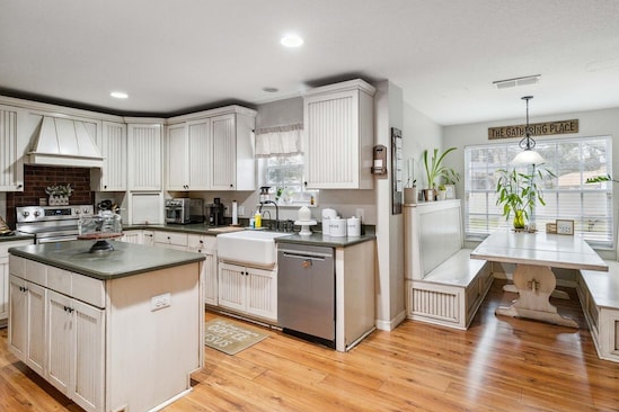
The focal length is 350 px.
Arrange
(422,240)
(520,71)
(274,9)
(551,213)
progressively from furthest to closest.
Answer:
(551,213), (422,240), (520,71), (274,9)

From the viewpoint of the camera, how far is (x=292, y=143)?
13.4 feet

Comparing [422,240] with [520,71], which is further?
[422,240]

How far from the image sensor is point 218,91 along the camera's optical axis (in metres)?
3.96

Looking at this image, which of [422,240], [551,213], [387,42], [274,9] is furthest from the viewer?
[551,213]

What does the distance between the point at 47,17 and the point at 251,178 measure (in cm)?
251

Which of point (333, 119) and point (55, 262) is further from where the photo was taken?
point (333, 119)

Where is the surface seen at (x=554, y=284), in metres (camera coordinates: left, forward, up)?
(-2.61, 3.60, -0.84)

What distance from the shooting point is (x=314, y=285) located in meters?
3.11

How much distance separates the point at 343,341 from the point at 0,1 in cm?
327

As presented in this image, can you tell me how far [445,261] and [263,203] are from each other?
2.51 meters

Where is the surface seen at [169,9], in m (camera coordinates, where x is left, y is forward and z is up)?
(0.84, 2.20, 1.19)

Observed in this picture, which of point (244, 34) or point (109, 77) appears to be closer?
point (244, 34)

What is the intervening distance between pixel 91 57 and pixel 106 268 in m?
1.91

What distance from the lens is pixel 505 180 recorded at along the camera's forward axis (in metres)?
5.23

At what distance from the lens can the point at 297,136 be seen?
4039 millimetres

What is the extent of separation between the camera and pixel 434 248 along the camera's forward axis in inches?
165

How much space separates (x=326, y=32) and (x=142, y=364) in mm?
2458

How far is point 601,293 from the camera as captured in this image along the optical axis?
10.2 ft

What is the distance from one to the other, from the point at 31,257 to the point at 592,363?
431cm

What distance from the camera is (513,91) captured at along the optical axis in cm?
379

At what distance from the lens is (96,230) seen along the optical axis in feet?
8.45

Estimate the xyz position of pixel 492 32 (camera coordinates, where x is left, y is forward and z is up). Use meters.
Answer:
(-1.27, 2.40, 1.21)
